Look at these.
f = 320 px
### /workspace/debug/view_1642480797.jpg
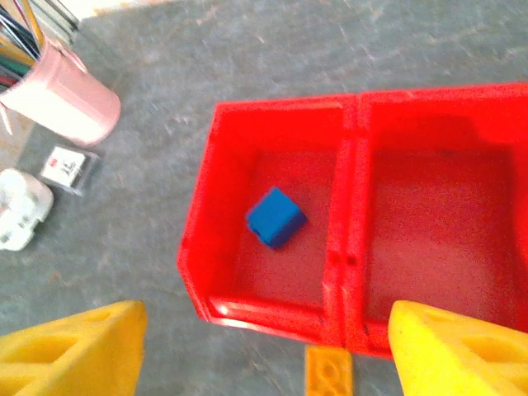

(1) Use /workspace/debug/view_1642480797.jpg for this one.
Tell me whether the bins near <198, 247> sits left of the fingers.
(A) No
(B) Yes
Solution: (B)
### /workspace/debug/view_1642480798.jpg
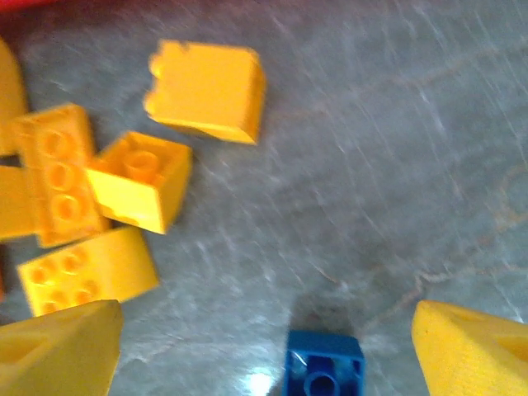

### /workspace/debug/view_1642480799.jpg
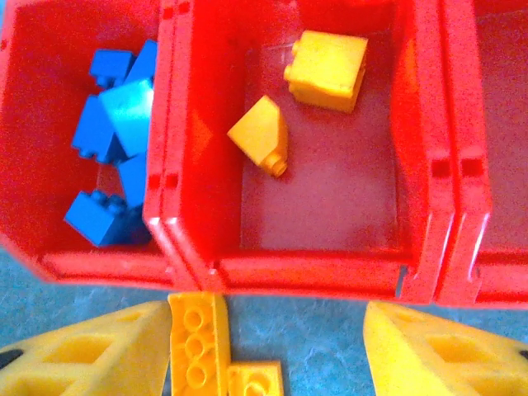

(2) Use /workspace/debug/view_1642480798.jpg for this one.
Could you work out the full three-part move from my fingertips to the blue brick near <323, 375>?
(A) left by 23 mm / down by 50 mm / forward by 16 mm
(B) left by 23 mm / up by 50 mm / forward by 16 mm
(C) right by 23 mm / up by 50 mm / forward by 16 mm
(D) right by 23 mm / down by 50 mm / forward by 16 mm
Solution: (D)
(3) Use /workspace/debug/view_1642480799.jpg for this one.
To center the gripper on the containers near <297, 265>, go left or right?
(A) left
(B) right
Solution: (B)
